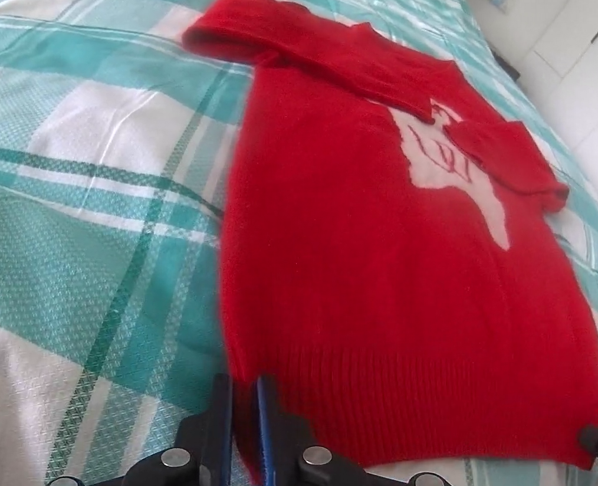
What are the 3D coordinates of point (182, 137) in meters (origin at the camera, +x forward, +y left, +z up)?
(0.186, 0.061, 0.059)

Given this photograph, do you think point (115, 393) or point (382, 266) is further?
point (382, 266)

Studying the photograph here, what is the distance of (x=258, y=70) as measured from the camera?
26.1cm

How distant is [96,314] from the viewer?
4.28 inches

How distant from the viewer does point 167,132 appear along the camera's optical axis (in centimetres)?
18.3

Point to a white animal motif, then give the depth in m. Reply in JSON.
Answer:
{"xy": [456, 176], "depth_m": 0.283}

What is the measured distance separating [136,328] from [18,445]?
5.8 centimetres

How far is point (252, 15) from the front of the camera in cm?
29.0

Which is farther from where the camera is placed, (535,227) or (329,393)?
(535,227)

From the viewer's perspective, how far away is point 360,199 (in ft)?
0.676

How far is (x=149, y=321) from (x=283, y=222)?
0.078m

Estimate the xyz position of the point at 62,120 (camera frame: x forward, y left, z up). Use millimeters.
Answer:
(160, 123, 72)

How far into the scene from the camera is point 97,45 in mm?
216

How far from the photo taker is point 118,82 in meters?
0.195

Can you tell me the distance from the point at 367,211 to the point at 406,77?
0.260 m

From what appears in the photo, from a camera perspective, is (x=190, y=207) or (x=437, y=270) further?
(x=437, y=270)

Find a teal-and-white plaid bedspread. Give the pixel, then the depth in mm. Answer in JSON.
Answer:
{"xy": [9, 206], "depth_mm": 116}

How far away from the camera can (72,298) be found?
0.107 metres

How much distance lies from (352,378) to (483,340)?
98 mm
